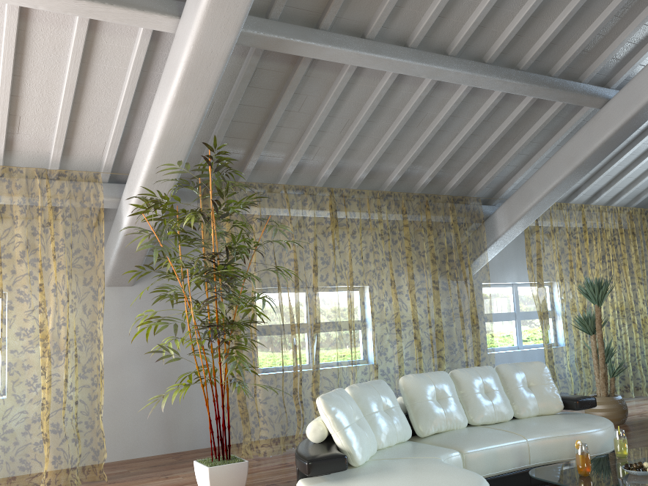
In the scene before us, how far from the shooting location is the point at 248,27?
456 cm

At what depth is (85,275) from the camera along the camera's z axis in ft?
37.9

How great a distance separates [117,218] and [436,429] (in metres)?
3.26

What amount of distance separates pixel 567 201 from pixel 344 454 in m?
6.14

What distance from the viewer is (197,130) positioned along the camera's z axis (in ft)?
15.7

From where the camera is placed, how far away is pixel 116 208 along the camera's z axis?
581cm

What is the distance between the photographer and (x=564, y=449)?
176 inches

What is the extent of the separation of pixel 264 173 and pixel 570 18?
10.1ft

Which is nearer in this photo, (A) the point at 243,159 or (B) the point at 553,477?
(B) the point at 553,477

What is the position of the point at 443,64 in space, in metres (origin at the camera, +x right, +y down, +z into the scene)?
(1.01, -1.49, 5.46)

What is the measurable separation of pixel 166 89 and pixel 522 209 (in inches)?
177

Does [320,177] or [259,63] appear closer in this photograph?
[259,63]

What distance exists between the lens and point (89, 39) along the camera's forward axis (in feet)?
14.9

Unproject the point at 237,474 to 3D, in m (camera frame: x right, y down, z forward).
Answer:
(-0.60, 1.60, 4.50)

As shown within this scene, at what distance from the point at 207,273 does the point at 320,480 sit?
176 centimetres

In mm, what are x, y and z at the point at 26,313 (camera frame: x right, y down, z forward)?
(-5181, 1223, 11267)

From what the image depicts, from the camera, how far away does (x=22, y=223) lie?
11.6m

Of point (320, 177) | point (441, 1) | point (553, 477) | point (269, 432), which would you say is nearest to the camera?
point (553, 477)

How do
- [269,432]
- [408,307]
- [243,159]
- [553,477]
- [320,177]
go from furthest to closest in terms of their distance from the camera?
[408,307] > [269,432] > [320,177] > [243,159] > [553,477]

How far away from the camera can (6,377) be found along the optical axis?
36.3 feet

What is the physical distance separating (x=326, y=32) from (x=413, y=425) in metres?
2.96

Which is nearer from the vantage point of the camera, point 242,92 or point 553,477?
point 553,477

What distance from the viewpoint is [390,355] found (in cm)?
1115
